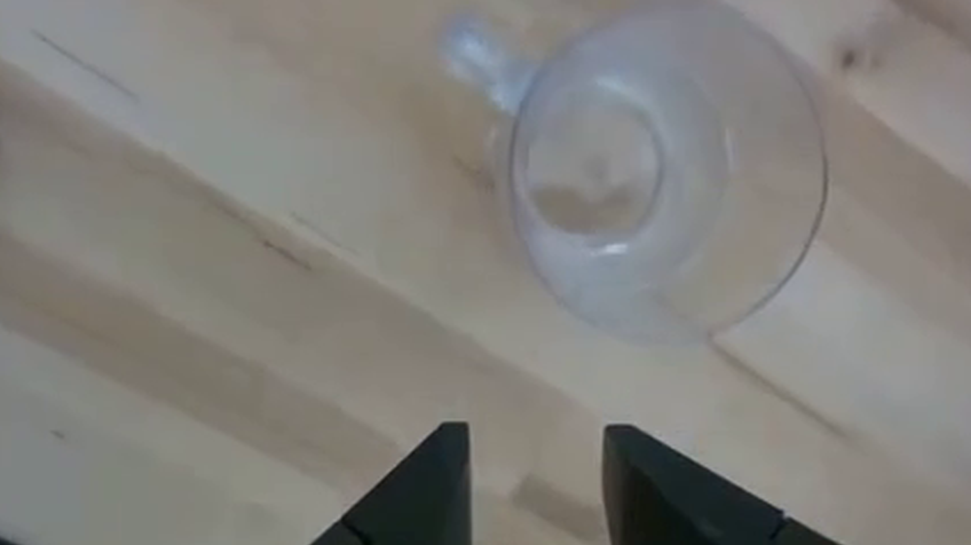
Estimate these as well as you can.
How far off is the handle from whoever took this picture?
9.1 inches
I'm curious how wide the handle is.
0.7 inches
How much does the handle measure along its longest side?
1.3 inches
